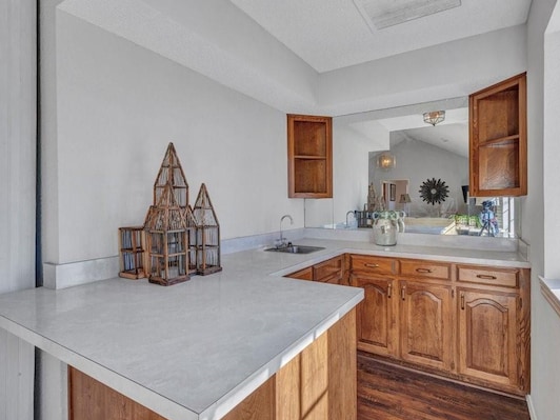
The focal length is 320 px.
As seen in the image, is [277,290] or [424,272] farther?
[424,272]

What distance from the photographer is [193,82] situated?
2.23 meters

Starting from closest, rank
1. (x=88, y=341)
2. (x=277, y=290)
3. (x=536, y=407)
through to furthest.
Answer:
(x=88, y=341) < (x=277, y=290) < (x=536, y=407)

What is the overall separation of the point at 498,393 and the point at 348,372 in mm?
1457

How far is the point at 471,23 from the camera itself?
219 centimetres

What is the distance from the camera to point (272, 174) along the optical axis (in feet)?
9.98

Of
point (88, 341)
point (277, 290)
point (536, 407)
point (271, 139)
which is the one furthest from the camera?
point (271, 139)

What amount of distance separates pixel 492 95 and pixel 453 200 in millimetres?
904

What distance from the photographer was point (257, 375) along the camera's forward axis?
79 cm

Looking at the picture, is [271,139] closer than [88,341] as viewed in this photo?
No

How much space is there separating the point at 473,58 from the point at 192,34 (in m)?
1.99

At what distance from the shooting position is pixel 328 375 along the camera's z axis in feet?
4.39

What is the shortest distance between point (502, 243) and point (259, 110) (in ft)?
7.64

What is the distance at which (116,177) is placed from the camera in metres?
1.78

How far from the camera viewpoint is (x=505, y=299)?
216 cm

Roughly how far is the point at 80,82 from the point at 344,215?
255 cm

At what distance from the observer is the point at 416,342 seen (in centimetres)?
249

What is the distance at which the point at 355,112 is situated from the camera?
321cm

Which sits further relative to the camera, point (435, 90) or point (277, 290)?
point (435, 90)

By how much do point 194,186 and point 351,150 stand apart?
1.79 meters

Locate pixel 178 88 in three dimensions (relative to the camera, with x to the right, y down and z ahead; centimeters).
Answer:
(-67, -80, 212)

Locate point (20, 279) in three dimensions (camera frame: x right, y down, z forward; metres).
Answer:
(-1.20, 0.32, 1.51)

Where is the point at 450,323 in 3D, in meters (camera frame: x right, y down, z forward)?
(1.26, 0.84, 2.37)
